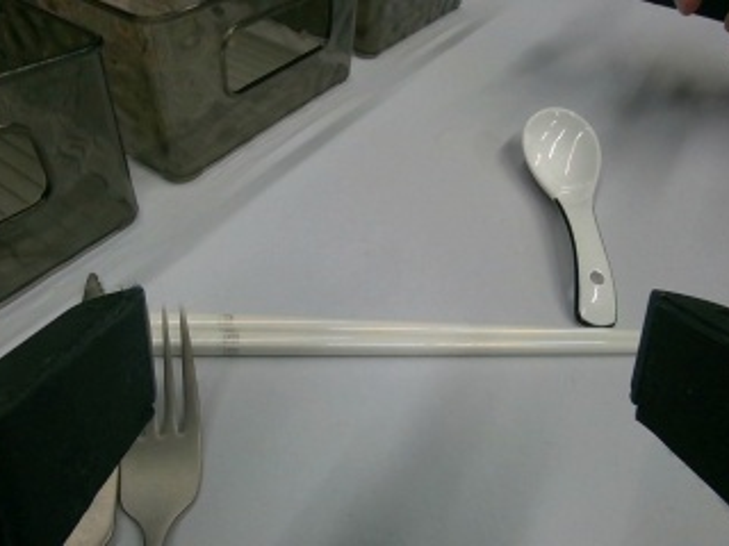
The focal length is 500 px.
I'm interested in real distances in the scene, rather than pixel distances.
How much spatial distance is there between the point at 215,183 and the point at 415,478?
0.16 meters

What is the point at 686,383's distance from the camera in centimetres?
7.3

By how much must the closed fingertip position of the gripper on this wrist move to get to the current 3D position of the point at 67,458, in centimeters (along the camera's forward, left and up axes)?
(-5.0, 4.5, -1.7)

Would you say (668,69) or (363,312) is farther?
(668,69)

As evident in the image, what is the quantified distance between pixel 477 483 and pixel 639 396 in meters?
0.09

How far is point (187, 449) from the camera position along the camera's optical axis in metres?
0.15

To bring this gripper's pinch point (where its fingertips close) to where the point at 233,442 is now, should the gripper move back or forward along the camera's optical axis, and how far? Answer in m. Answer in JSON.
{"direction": "forward", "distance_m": 0.043}

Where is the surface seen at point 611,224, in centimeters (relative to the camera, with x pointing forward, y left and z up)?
(25.5, -12.5, 2.5)

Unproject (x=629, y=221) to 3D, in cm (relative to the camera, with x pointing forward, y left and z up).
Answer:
(25.7, -13.6, 2.6)

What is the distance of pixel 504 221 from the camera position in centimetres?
24.5

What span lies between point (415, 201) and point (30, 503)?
0.690 feet

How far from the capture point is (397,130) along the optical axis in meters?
0.29

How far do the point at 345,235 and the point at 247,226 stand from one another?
0.04 metres

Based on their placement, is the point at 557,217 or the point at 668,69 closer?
the point at 557,217

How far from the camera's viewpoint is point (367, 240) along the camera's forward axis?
0.737 feet

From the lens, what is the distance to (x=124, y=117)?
8.65 inches

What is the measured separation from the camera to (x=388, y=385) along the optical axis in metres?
0.18

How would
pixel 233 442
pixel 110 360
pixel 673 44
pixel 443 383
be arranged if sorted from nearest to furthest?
1. pixel 110 360
2. pixel 233 442
3. pixel 443 383
4. pixel 673 44

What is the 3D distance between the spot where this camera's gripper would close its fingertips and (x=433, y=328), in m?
0.09

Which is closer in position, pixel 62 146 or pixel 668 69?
pixel 62 146

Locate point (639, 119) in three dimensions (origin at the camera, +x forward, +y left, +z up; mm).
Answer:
(329, -180, 101)

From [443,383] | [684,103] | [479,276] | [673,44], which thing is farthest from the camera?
[673,44]

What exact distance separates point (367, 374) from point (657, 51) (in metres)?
0.40

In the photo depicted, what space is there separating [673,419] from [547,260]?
6.40 inches

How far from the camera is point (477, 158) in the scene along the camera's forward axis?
0.28m

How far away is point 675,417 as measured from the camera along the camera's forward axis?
0.07m

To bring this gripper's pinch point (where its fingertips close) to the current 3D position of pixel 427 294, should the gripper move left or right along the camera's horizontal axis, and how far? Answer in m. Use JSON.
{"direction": "right", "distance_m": 0.020}
